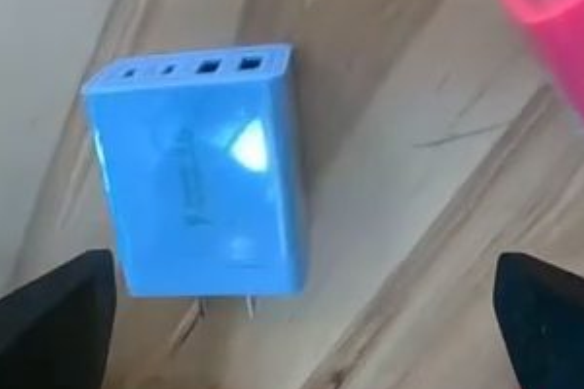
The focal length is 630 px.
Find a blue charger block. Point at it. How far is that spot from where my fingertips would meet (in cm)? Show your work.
Where the fingertips would meet: pixel (303, 291), depth ≈ 11.0 cm
Blue charger block: pixel (191, 109), depth ≈ 13.5 cm
Ahead = object depth - fingertip depth = 13.5 - 11.0 = 2.5 cm
Right of the fingertips ≈ -2.1 cm
Down from the fingertips ≈ -3.4 cm
Total distance = √(ahead² + right² + down²) = √(2.5² + (-2.1)² + (-3.4)²) = 4.7 cm
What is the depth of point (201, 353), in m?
0.198
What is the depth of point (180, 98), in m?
0.134
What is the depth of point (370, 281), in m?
0.180
